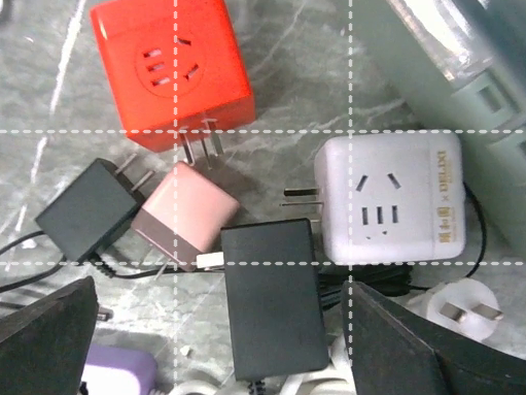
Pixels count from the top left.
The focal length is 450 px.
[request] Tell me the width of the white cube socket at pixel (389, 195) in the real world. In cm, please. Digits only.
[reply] 6.1
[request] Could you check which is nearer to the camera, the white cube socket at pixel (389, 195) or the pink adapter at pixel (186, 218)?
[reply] white cube socket
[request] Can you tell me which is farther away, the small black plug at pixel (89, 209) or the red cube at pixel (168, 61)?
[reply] small black plug
